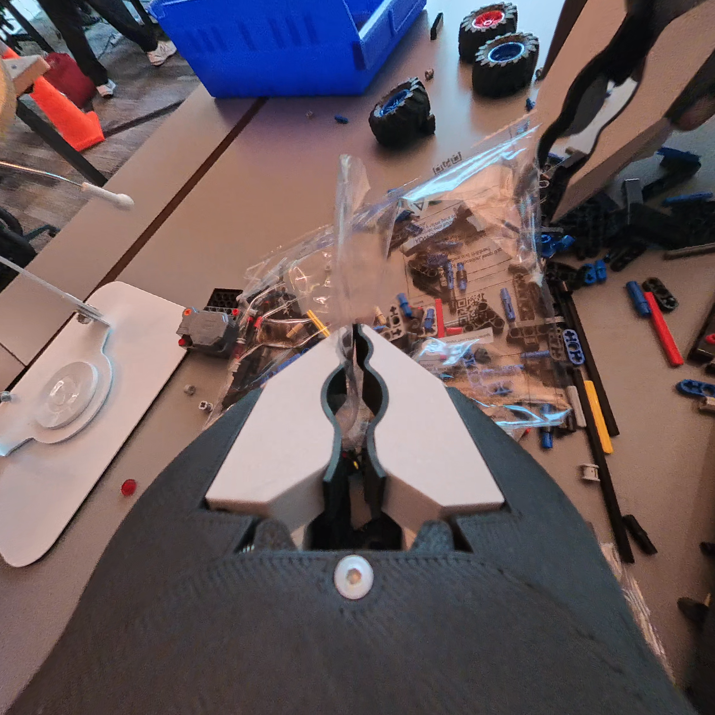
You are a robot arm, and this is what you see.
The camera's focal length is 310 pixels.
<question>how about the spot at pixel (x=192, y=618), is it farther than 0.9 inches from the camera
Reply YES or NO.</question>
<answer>YES.</answer>
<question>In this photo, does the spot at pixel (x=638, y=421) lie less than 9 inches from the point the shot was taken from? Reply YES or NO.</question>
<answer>YES.</answer>
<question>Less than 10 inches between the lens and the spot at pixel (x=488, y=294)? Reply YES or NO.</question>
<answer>YES.</answer>
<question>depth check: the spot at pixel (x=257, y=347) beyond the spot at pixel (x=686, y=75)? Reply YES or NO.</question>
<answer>YES.</answer>
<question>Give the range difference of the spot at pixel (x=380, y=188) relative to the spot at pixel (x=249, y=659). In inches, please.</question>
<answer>10.0 inches.</answer>
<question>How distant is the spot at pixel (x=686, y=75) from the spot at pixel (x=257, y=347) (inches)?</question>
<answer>10.9 inches.</answer>
